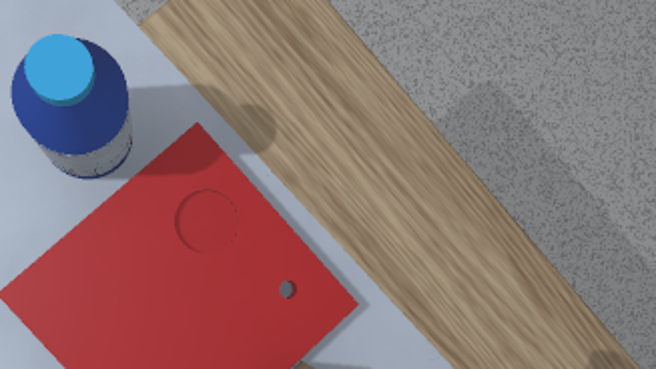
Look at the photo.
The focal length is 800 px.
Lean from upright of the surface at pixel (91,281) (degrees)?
90
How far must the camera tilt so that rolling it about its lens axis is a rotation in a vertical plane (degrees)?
76
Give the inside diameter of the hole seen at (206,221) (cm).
4.1
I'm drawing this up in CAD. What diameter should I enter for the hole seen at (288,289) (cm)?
1.2
